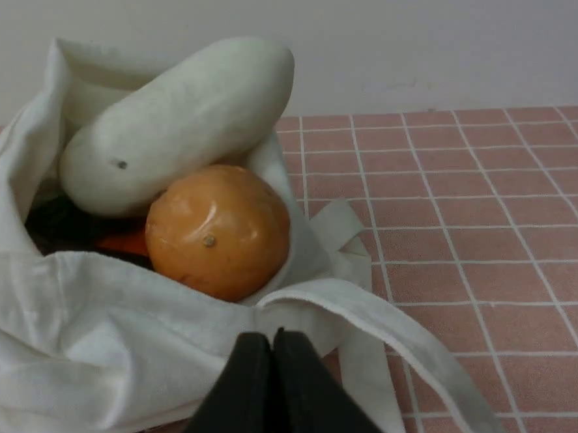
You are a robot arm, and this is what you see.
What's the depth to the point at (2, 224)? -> The estimated depth of the point at (2, 224) from the camera is 22.3 centimetres.
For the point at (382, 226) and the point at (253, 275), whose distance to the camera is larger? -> Between the point at (253, 275) and the point at (382, 226), the one that lies farther from the camera is the point at (382, 226).
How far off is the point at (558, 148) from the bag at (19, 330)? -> The distance from the bag at (19, 330) to the point at (558, 148) is 48.2 centimetres.
